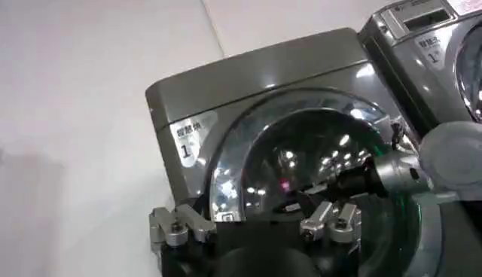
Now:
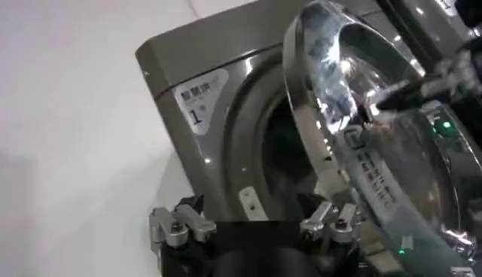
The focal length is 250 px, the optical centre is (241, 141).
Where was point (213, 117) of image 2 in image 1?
[200, 153]
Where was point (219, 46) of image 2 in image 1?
[214, 90]
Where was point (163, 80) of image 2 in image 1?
[164, 117]
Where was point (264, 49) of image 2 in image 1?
[252, 95]
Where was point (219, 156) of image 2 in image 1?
[201, 187]
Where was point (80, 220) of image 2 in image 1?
[96, 223]
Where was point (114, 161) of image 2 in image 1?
[130, 172]
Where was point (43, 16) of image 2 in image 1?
[89, 42]
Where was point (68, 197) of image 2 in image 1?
[88, 201]
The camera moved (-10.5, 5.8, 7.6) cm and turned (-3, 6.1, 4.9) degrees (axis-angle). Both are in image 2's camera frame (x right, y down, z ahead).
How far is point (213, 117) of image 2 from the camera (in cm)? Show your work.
Match in image 1: (200, 153)
Lens distortion: small
Corrected for the turn = (200, 153) rotated by (3, -6.1, -4.9) degrees = (173, 145)
Disparity in x = 173 − 213 = -40 px
Pixels from centre = 173 − 241 = -68 px
Depth = (focal length × move right − pixels from centre × move ahead) / disparity = (250 × (-10.5) − (-68) × 7.6) / (-40) = (-2625 − (-516.8)) / (-40) = -2108.2 / (-40) = 52.7 cm
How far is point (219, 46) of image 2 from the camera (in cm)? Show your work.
Match in image 1: (214, 90)
Lens distortion: small
Corrected for the turn = (214, 90) rotated by (3, -6.1, -4.9) degrees = (181, 79)
Disparity in x = 181 − 219 = -38 px
Pixels from centre = 181 − 241 = -60 px
Depth = (focal length × move right − pixels from centre × move ahead) / disparity = (250 × (-10.5) − (-60) × 7.6) / (-38) = (-2625 − (-456)) / (-38) = -2169 / (-38) = 57.1 cm
